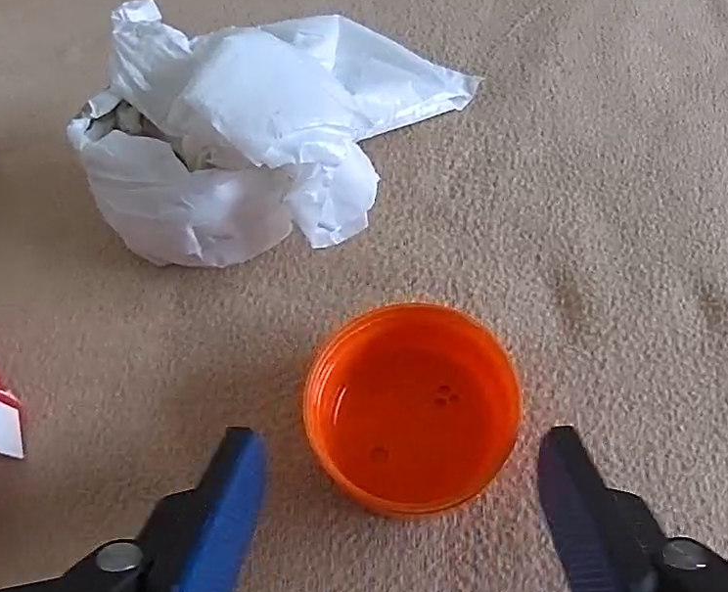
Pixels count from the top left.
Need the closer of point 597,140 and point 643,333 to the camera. point 643,333
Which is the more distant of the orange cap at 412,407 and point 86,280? point 86,280
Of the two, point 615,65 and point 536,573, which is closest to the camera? point 536,573
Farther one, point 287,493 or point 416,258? point 416,258
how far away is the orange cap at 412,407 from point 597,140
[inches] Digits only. 4.4
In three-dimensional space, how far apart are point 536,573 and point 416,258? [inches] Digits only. 3.5
